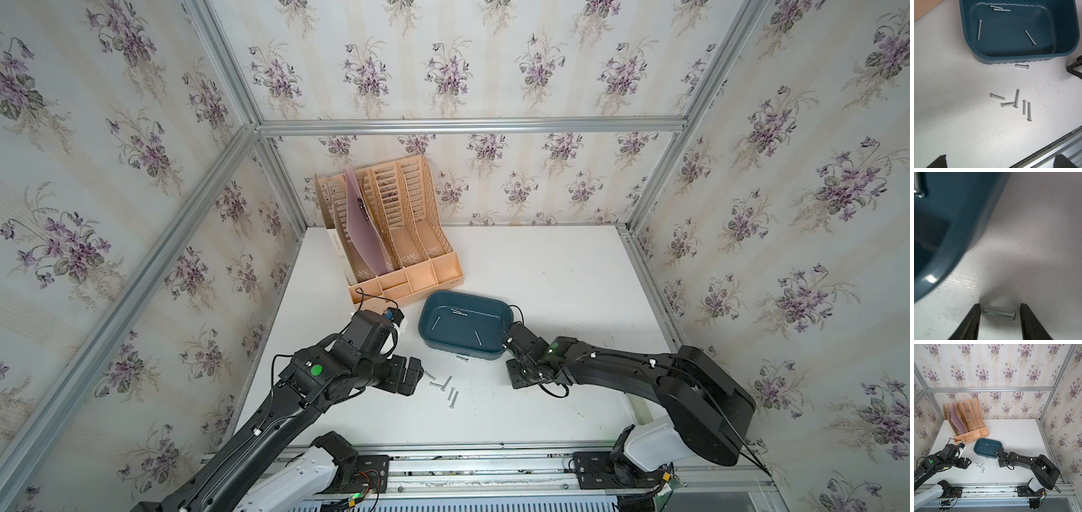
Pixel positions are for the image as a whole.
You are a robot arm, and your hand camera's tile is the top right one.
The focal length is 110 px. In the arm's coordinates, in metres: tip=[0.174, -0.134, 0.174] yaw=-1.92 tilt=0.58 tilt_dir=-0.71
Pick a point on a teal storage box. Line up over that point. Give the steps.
Teal storage box: at (1017, 60)
Spot straight below the gripper: (986, 125)
Offset right in the image ≈ 0.053 m
Offset up in the image ≈ 0.125 m
Image right, in the arm's axes = (cos(yaw), sin(yaw)) = (cos(-1.92), sin(-1.92)) = (-0.342, -0.940)
Image up, in the arm's axes = (-sin(yaw), cos(yaw)) = (0.940, -0.342)
Move = offset right * image right + offset up * image up = 0.053 * (-0.342, -0.940) + 0.125 * (0.940, -0.342) = (0.099, -0.093) m
New position = tip + move = (0.174, -0.134) + (0.099, -0.093) = (0.273, -0.227) m
Distance to move = sqrt(0.099^2 + (-0.093)^2) = 0.136 m
Already lined up (within 0.02 m)? 0.136 >= 0.02, so no
